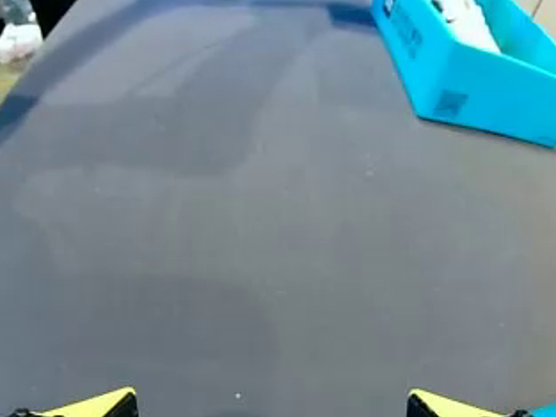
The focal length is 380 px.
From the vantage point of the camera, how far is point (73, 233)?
1.155 ft

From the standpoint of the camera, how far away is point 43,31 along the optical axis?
91.1cm

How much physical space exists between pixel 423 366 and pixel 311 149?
273 mm

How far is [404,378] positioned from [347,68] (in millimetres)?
458

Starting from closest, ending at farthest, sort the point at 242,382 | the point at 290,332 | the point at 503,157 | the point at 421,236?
the point at 242,382, the point at 290,332, the point at 421,236, the point at 503,157

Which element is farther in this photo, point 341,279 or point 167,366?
point 341,279

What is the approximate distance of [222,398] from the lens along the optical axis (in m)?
0.278

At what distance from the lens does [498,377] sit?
0.305 m

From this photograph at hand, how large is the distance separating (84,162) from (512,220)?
0.543 m

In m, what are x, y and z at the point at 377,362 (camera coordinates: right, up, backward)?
(0.091, -0.137, -0.308)

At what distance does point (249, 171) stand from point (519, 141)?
454 millimetres

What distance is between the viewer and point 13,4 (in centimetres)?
169.6

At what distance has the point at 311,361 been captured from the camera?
30.4 cm

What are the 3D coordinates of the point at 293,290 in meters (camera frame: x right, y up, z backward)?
(0.015, -0.075, -0.341)

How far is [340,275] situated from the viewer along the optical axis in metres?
0.354

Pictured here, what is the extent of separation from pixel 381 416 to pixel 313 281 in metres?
0.141

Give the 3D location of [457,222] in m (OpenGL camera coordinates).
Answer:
(0.213, -0.012, -0.409)

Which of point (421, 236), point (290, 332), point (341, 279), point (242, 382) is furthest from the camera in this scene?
point (421, 236)

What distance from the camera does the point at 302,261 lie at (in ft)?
1.178

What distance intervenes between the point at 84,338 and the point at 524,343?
0.454 metres

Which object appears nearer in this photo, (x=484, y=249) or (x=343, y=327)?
(x=343, y=327)

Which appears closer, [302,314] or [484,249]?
[302,314]

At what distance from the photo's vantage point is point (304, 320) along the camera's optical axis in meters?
0.325
